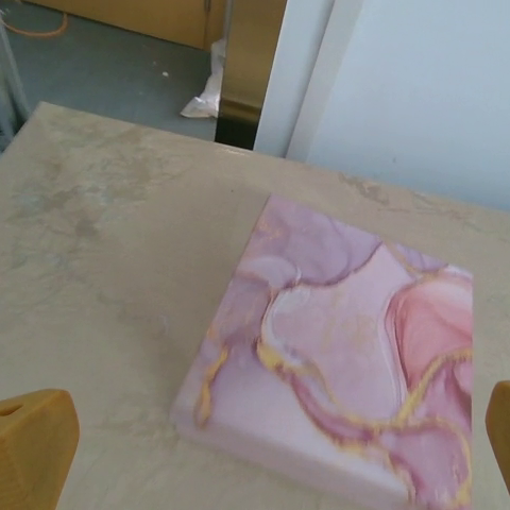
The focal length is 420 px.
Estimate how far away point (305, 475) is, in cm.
22.9
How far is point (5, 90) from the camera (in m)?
0.36
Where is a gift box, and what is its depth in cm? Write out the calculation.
Pixel: (342, 372)
Edge pixels: (218, 310), (471, 410)
Size in the image = √((471 − 218)² + (410 − 310)²) = 272 px
True size ≈ 14.6 cm
Depth = focal length × true size ÷ size in the image = 420 × 14.6 ÷ 272 = 22.5 cm
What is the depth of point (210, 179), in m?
0.38
